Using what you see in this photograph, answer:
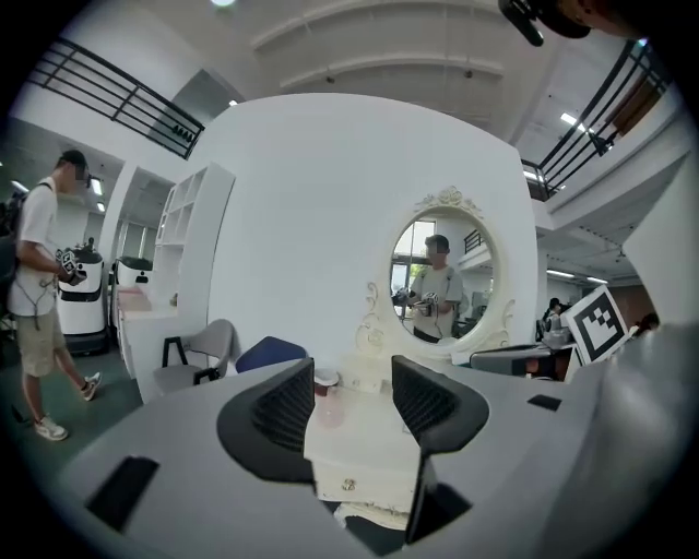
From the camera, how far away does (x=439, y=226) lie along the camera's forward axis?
0.65m

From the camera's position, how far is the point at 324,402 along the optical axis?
1.257 feet

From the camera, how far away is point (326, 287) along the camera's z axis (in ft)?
2.46

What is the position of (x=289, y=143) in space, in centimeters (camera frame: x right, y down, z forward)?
(-43.3, -95.7, 93.9)

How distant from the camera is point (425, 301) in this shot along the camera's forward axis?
0.64 m

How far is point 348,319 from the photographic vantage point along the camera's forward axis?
0.70 m

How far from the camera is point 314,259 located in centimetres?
78.1

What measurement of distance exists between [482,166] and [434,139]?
28.5cm

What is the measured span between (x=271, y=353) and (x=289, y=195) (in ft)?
2.88

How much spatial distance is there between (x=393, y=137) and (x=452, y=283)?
0.82 meters

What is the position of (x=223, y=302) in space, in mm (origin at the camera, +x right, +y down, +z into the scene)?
(-873, 171, 957)

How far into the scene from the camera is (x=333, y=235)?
762 mm

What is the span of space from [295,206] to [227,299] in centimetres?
75.2

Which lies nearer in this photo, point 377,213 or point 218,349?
point 377,213

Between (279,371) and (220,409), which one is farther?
(279,371)

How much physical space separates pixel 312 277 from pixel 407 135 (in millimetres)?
912

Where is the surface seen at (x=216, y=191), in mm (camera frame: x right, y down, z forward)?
(-1015, -655, 958)

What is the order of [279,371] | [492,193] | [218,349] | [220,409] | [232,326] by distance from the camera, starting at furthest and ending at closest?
[232,326] > [218,349] > [492,193] > [279,371] > [220,409]

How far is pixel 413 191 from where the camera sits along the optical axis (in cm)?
66.7

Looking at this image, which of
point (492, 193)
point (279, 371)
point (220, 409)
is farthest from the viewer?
point (492, 193)

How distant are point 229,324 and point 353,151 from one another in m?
1.29

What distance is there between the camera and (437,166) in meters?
0.64
